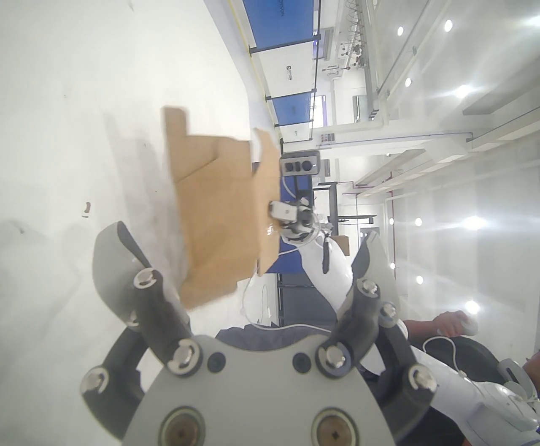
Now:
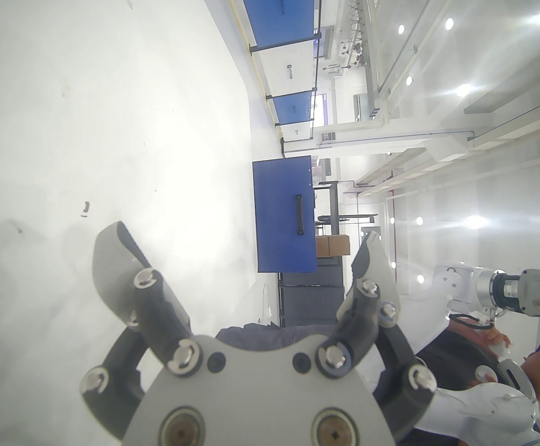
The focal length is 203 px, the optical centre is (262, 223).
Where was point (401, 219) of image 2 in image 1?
[400, 220]
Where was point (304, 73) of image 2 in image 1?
[303, 74]
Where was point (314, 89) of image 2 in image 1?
[314, 90]
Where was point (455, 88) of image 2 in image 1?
[454, 89]
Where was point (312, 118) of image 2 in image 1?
[311, 119]
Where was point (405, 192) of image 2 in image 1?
[404, 193]
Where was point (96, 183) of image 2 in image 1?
[97, 184]
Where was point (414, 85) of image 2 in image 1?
[413, 86]
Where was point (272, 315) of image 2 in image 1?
[271, 316]
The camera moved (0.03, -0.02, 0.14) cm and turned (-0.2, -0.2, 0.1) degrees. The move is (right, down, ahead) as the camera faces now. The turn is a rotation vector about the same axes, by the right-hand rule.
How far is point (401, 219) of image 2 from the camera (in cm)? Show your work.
Same point in image 1: (400, 220)
Lens distortion: small
Without the rotation = (400, 220) rotated by (0.2, 0.2, -0.1) degrees = (401, 219)
Shift in x = 401 - 401 = 0 px, too small to triangulate
Depth ≈ 679.0 cm
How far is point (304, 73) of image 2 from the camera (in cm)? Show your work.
Same point in image 1: (303, 74)
Lens distortion: small
Without the rotation = (303, 74) rotated by (0.2, 0.2, -0.1) degrees = (304, 73)
Shift in x = 304 - 304 = 0 px, too small to triangulate
Depth ≈ 375.3 cm
